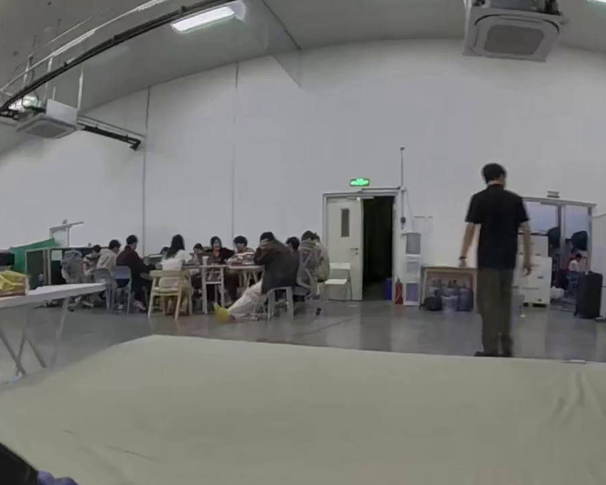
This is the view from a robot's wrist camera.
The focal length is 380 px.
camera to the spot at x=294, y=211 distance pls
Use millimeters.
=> 7651mm
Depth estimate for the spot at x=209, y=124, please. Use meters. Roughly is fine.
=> 8.33m
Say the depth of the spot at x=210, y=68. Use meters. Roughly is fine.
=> 8.37m
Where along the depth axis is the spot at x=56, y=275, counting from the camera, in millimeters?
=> 7307mm
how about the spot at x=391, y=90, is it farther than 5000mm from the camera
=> yes
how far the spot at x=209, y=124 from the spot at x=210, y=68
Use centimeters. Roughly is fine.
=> 144cm
